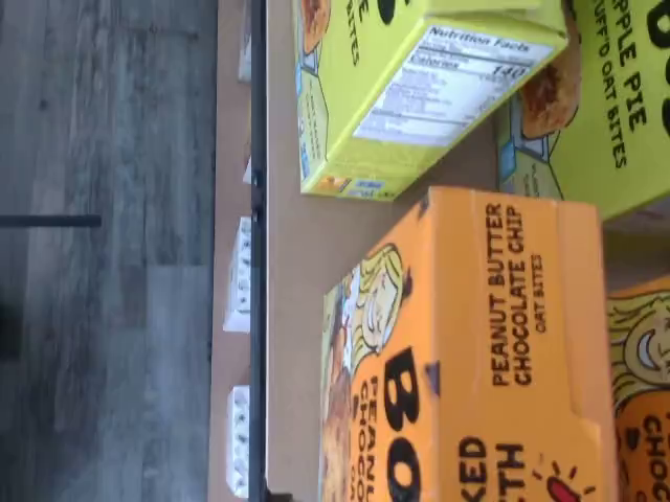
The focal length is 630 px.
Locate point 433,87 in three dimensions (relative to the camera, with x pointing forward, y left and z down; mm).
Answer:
(214, -30, -59)

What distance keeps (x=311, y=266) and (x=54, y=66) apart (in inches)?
36.68

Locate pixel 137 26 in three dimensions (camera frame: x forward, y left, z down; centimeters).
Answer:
(110.2, 35.7, -40.9)

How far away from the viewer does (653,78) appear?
0.234m

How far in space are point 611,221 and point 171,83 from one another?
38.03 inches

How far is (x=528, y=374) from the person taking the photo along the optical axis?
15.4 centimetres

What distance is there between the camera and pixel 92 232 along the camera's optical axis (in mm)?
990

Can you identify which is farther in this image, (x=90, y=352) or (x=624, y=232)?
(x=90, y=352)

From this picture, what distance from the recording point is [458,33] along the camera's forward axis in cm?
18.5

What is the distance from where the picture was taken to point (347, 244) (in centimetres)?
31.2

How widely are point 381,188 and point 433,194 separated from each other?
14.4 cm

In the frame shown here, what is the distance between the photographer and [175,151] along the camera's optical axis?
3.466 feet

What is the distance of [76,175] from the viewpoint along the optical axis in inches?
39.66

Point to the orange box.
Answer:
(471, 346)

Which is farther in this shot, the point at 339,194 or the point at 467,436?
the point at 339,194

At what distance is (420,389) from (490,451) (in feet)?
0.070

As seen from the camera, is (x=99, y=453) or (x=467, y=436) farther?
(x=99, y=453)

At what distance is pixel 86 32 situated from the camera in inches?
42.42
